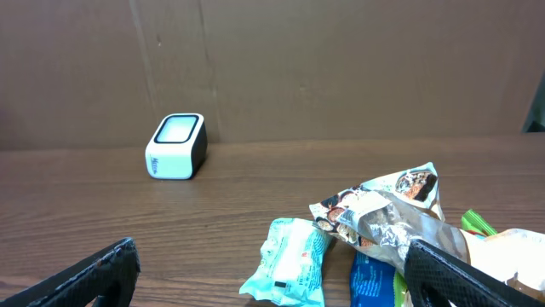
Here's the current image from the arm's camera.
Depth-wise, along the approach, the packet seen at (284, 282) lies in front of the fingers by 110mm.
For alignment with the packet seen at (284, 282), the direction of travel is right.
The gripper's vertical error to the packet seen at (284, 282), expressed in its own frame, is 144mm down.
